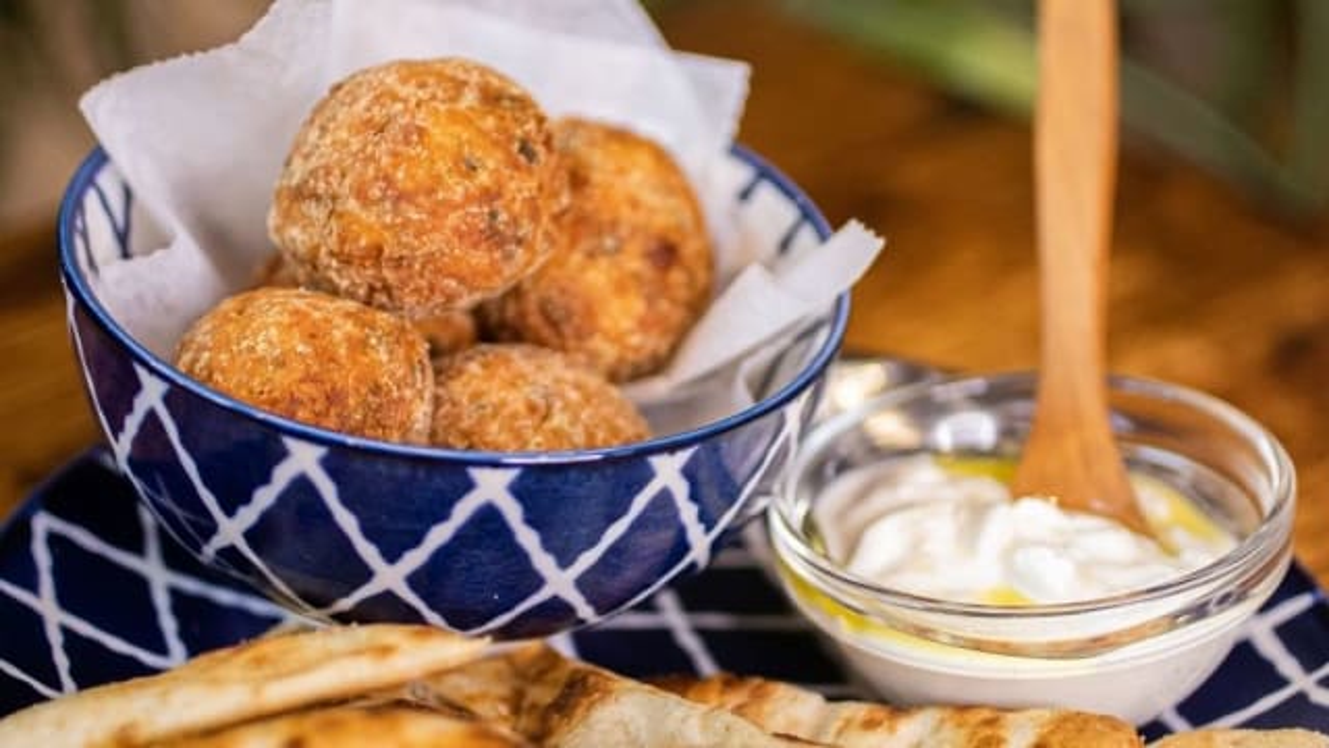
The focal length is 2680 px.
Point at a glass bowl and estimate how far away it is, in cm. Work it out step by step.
Pixel: (1043, 636)
Endpoints: (777, 562), (1288, 545)
Apparent size = sqrt((1288 - 777)**2 + (562 - 545)**2) = 511 px
Physical size ~ 8.4 cm
Distance = focal length * physical size / apparent size = 2680 * 8.4 / 511 = 44.1 cm
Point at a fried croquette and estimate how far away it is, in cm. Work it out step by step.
Pixel: (418, 188)
Endpoints: (268, 231), (553, 150)
Apparent size = sqrt((553 - 268)**2 + (231 - 150)**2) = 296 px
Physical size ~ 4.6 cm
Distance = focal length * physical size / apparent size = 2680 * 4.6 / 296 = 41.6 cm
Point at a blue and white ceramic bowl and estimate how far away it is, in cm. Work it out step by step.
Pixel: (422, 493)
Endpoints: (111, 443), (765, 487)
Apparent size = sqrt((765 - 111)**2 + (487 - 443)**2) = 655 px
Physical size ~ 10.0 cm
Distance = focal length * physical size / apparent size = 2680 * 10.0 / 655 = 40.9 cm
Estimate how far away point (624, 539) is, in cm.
41.5
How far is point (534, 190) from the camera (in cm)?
42.4
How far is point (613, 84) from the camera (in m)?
0.490
